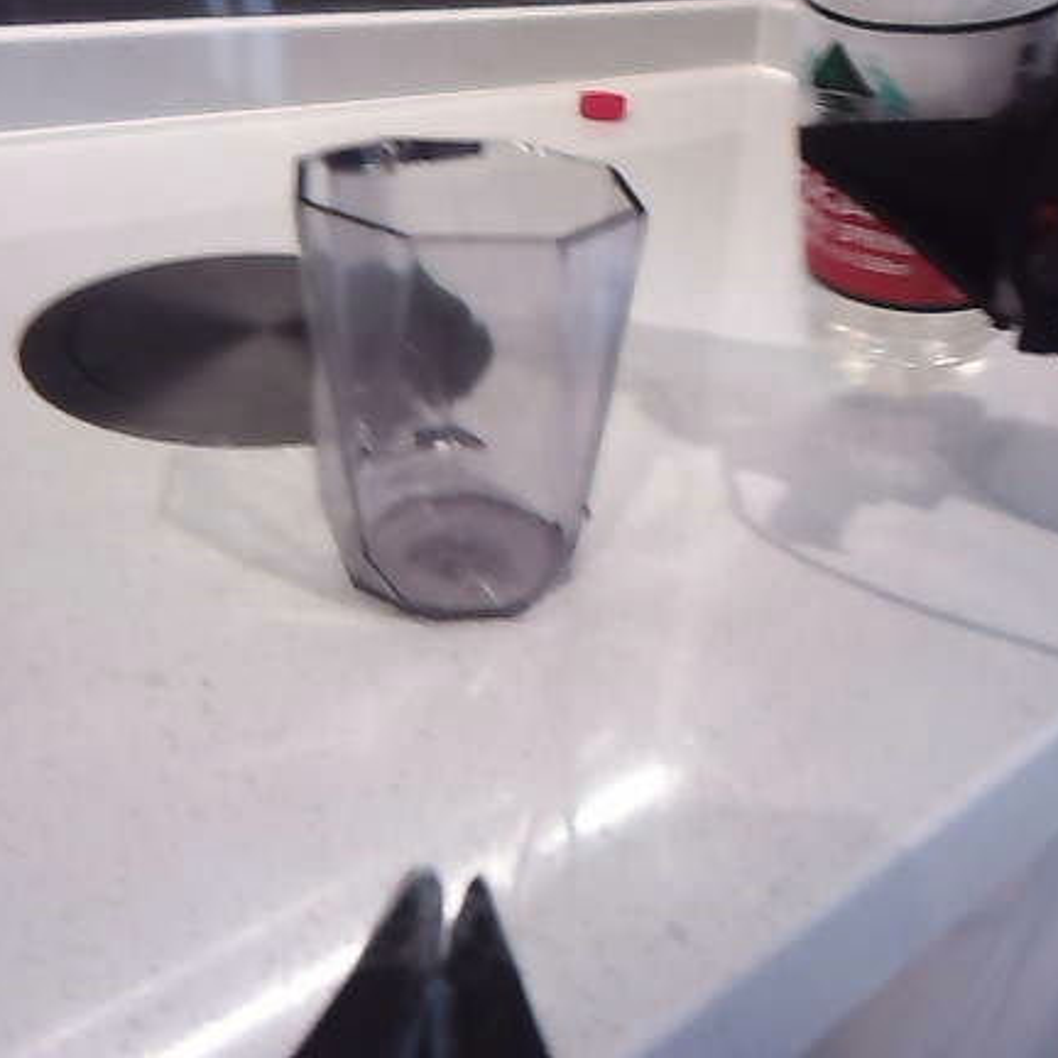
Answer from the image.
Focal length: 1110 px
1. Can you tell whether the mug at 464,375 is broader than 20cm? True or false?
false
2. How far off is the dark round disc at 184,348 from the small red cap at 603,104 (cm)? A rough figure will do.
about 46cm
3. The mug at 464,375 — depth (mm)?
about 249mm
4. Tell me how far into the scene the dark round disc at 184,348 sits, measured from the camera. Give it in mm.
about 402mm
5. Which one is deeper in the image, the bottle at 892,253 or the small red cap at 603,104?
the small red cap
